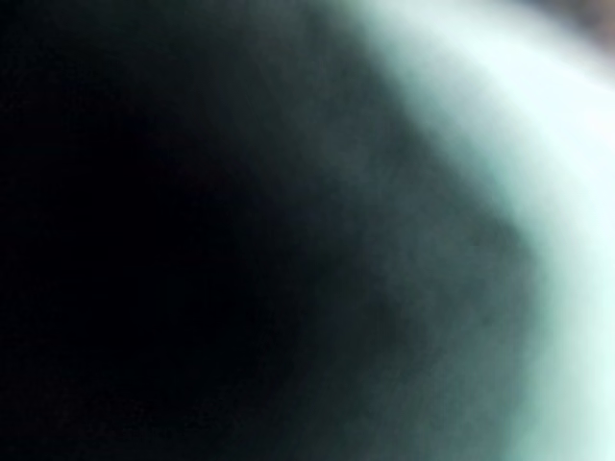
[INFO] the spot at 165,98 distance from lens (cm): 7.5
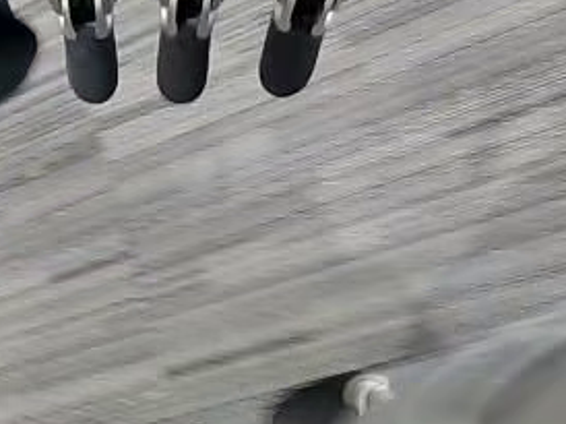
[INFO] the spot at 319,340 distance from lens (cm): 60.2
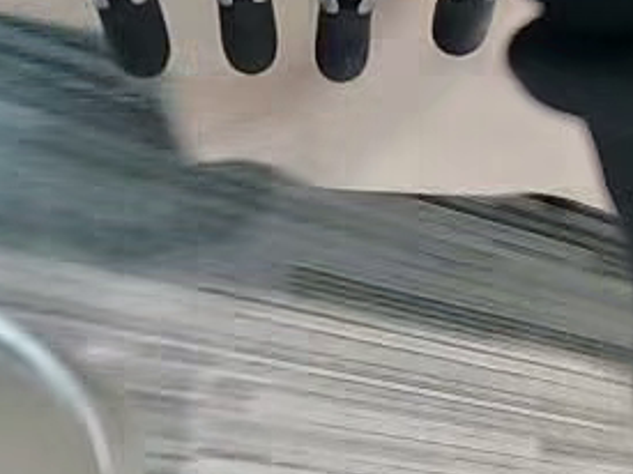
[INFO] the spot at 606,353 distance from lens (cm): 72.9
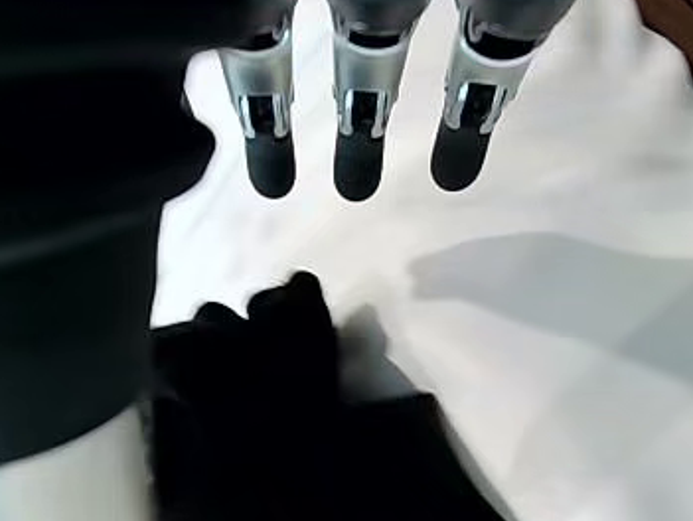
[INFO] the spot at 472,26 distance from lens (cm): 12.1
